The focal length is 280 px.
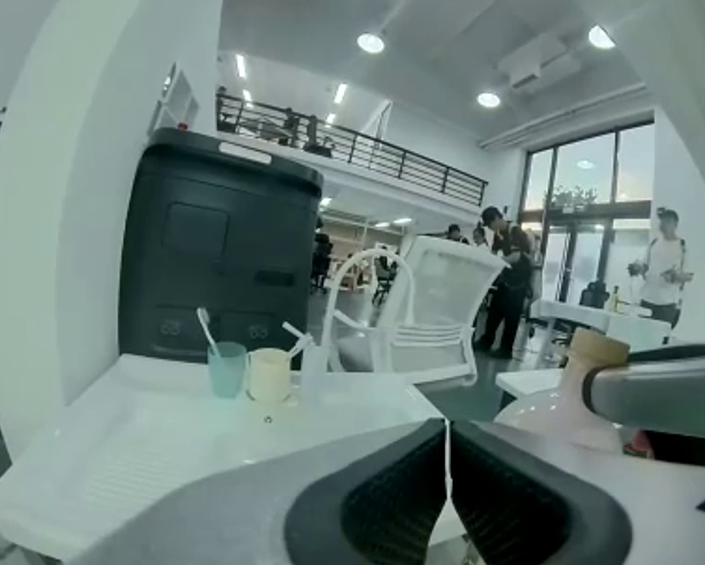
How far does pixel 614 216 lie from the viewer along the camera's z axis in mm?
3419

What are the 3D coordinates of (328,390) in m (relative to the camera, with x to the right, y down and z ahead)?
(-0.065, 0.253, 0.666)

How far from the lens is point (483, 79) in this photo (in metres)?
4.43

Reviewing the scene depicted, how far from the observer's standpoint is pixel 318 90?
5413mm

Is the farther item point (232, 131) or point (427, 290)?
point (232, 131)

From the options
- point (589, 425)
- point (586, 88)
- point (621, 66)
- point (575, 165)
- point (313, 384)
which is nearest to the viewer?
point (589, 425)

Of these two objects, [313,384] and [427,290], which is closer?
[313,384]

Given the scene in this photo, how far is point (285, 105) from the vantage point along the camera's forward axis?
5.57m

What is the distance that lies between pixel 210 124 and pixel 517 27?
4.61 meters

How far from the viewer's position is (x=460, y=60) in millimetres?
4222

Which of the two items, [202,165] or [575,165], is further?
[575,165]

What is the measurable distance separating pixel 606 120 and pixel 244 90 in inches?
278.13

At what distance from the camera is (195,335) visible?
2.457ft

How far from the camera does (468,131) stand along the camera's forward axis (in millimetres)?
5896

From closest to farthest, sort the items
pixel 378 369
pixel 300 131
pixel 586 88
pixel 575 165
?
pixel 378 369 → pixel 586 88 → pixel 575 165 → pixel 300 131

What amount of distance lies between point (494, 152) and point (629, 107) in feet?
11.37

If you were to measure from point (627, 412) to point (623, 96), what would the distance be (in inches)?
235.03

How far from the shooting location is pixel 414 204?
6078 mm

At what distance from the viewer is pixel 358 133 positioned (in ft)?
18.92

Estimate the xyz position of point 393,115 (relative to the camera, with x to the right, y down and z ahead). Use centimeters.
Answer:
(72.9, -370.4, 570.0)

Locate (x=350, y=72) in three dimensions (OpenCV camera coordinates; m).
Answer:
(-0.275, -4.168, 5.001)

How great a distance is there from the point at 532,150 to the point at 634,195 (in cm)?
284.8

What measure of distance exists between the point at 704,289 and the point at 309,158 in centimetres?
712.4
